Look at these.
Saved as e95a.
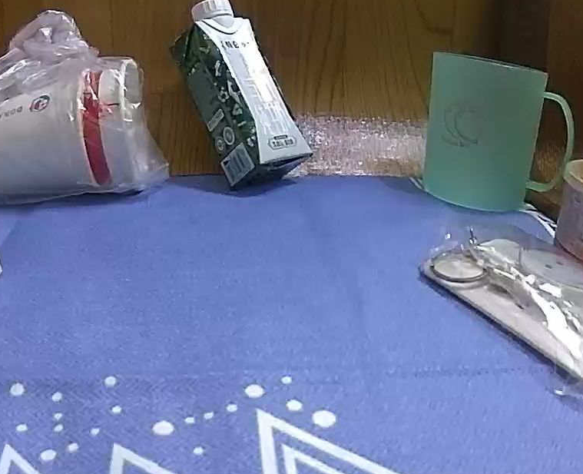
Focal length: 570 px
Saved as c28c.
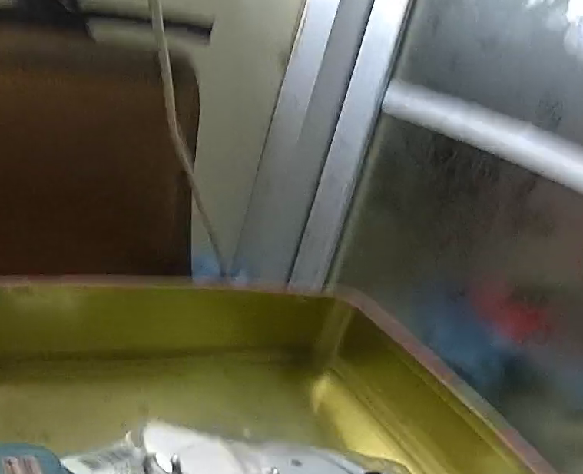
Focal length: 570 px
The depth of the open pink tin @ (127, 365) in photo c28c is 37.6 centimetres.
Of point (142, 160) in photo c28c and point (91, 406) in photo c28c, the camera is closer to point (91, 406) in photo c28c.
